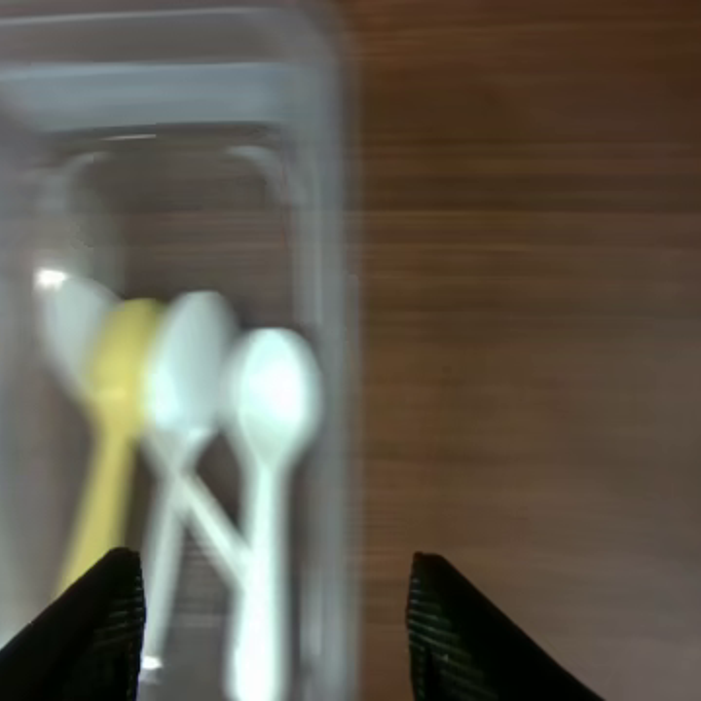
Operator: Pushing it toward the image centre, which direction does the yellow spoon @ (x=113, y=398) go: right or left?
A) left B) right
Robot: B) right
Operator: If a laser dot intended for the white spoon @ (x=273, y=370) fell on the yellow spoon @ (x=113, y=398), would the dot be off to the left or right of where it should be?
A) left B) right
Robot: A) left
